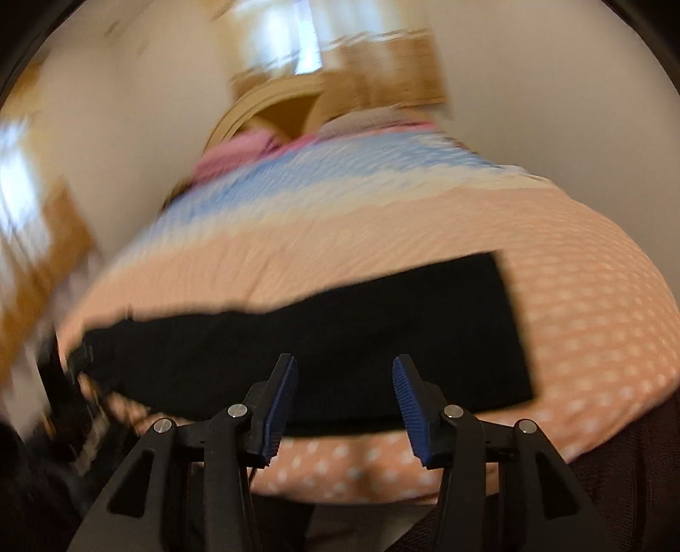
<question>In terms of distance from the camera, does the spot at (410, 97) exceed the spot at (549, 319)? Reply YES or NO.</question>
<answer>YES</answer>
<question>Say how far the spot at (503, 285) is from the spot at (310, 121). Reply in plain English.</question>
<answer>distance from the spot at (503, 285) to the spot at (310, 121) is roughly 187.8 centimetres</answer>
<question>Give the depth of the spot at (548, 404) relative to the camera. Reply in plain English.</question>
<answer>The spot at (548, 404) is at a depth of 10.9 centimetres.</answer>
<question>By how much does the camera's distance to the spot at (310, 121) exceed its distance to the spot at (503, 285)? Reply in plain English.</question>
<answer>The depth of the spot at (310, 121) exceeds that of the spot at (503, 285) by 138.5 centimetres.</answer>
